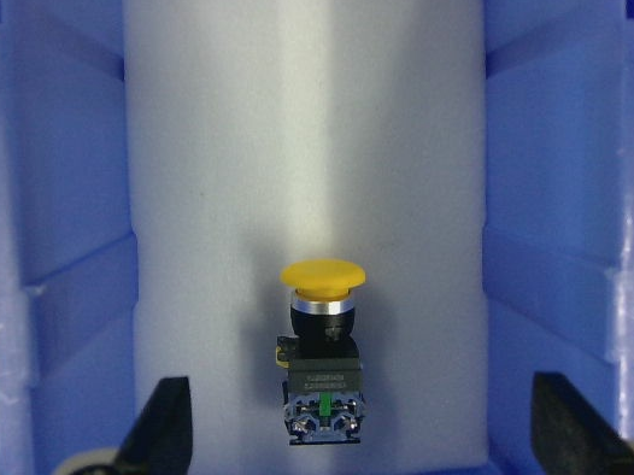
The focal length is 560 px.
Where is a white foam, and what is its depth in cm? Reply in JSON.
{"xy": [305, 77], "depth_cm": 27.7}
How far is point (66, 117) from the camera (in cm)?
20.3
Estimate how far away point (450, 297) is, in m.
0.284
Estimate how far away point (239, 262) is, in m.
0.279
